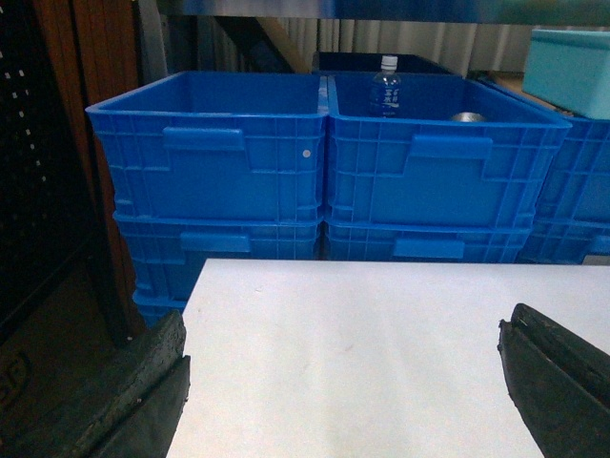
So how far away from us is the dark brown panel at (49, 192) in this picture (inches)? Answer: 31.8
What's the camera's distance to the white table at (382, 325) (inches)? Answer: 18.4
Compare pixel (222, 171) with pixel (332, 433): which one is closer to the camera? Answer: pixel (332, 433)
